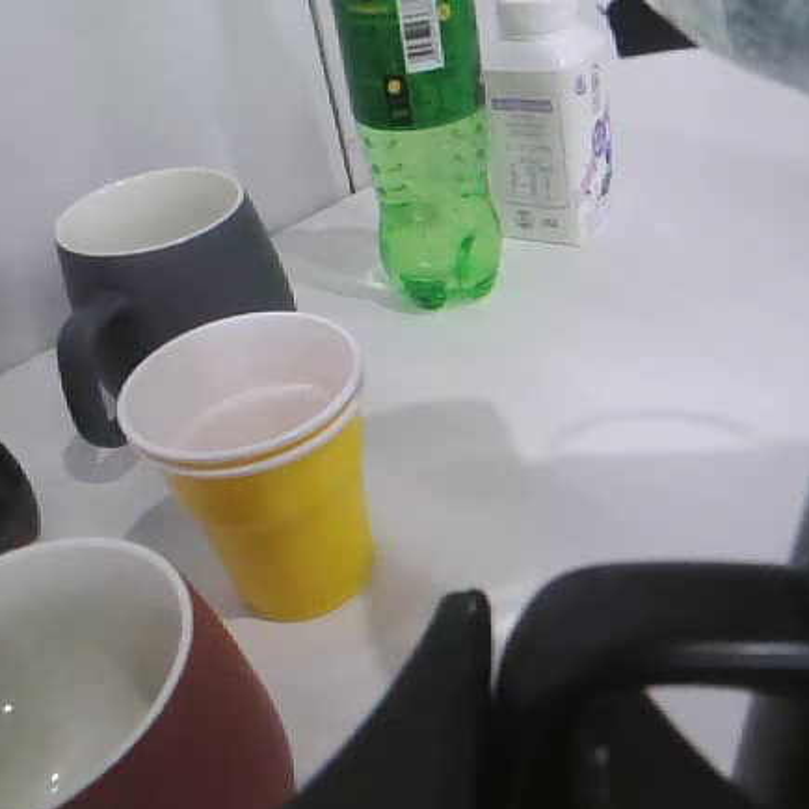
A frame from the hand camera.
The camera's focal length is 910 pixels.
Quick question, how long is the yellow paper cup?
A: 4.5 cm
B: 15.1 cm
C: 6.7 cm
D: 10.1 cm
D
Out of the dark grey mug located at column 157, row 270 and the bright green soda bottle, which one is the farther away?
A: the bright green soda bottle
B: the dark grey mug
A
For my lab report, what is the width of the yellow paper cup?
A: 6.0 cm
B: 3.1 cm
A
